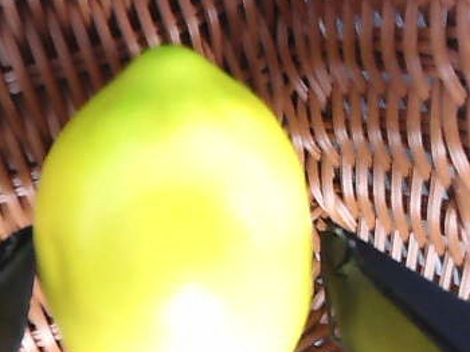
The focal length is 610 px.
how to center the jaws on the lemon @ <173, 243>? left or right, up or down, how much
Answer in centimetres. Answer: 0.1 to the left, 1.5 up
Can you tell how far the lemon @ <173, 243> is from the camera in centimetres? Number only. Answer: 10.5
